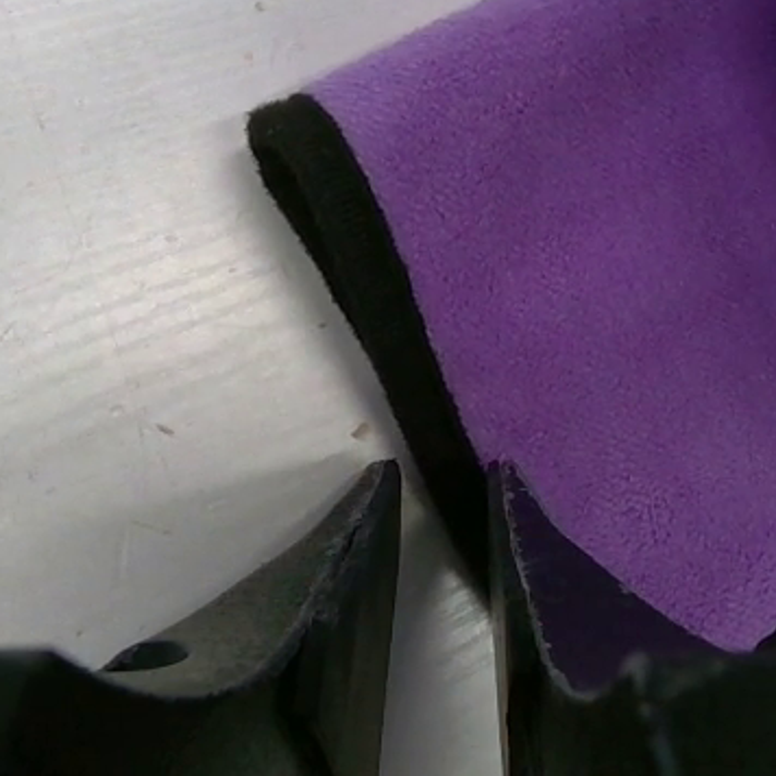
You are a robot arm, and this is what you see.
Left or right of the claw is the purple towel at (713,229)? right
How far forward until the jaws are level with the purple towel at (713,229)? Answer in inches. 2.2in
